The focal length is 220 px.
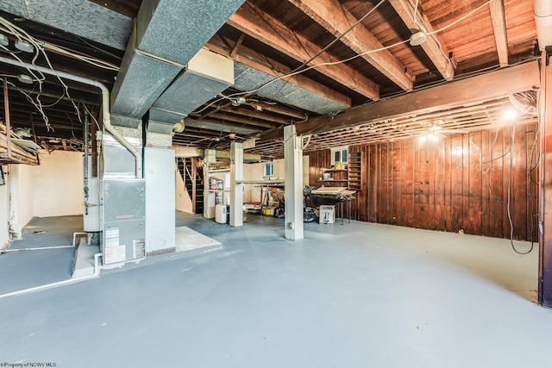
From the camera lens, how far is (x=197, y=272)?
285 cm

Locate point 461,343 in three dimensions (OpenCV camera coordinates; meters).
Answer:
(1.32, 1.14, 1.61)

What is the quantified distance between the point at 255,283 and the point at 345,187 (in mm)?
5327

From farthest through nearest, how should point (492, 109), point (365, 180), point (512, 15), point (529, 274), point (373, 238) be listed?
point (365, 180)
point (373, 238)
point (492, 109)
point (529, 274)
point (512, 15)

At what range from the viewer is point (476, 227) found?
16.6ft

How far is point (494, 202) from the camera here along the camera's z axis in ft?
15.9

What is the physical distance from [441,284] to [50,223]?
29.7 ft

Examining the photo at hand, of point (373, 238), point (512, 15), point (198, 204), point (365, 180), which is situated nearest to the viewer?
point (512, 15)

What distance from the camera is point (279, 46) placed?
2.03 meters

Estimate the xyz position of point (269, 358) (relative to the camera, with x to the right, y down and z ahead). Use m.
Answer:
(-0.04, 1.14, 1.46)

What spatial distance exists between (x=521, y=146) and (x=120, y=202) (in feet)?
23.6

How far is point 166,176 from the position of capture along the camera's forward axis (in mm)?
3455

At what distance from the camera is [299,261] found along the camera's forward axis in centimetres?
327

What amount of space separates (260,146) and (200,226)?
2.99 metres

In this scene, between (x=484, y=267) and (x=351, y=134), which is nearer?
(x=484, y=267)

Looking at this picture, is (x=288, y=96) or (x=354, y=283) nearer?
(x=354, y=283)

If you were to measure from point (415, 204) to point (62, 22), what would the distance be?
693cm

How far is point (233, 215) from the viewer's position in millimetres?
6031

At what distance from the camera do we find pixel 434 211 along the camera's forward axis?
5605mm

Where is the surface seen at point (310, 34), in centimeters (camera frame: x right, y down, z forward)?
(33, -145, 219)

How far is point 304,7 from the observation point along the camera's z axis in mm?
1633

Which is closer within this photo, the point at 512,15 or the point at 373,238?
the point at 512,15

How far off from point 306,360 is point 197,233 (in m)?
3.61
